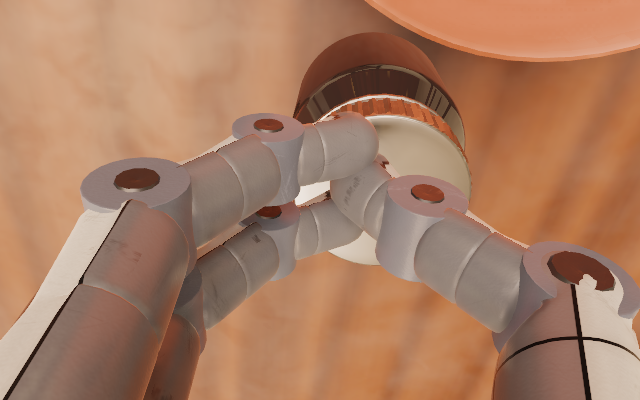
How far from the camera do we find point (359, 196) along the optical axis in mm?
110

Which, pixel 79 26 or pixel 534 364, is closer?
pixel 534 364

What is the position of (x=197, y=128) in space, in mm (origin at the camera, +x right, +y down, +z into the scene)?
(-64, -38, 240)

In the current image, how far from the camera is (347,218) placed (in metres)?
0.121

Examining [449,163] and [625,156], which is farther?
[625,156]

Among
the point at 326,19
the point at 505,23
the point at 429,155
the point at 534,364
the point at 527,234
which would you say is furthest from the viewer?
the point at 527,234

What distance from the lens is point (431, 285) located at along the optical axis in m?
0.098

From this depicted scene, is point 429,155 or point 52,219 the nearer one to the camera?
point 429,155

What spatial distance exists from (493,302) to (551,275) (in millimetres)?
11

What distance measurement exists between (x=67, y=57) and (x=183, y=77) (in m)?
0.057

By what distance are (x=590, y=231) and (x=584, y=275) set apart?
0.213 meters

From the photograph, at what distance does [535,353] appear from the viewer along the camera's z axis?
0.224ft

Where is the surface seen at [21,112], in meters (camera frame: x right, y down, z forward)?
(-0.157, -0.046, 0.239)

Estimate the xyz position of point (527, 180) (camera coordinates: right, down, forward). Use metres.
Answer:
(0.112, -0.011, 0.247)

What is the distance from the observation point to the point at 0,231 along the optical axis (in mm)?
283

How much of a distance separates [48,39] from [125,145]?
61mm

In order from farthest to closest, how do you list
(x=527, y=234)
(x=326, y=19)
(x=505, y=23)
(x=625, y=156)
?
1. (x=527, y=234)
2. (x=625, y=156)
3. (x=326, y=19)
4. (x=505, y=23)

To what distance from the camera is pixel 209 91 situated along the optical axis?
228 mm

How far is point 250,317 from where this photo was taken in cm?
31.4

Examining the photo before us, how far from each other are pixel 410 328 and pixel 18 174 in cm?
26.1

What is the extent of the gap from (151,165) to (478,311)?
68mm

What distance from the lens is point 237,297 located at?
99 millimetres

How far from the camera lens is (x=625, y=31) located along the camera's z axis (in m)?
0.161
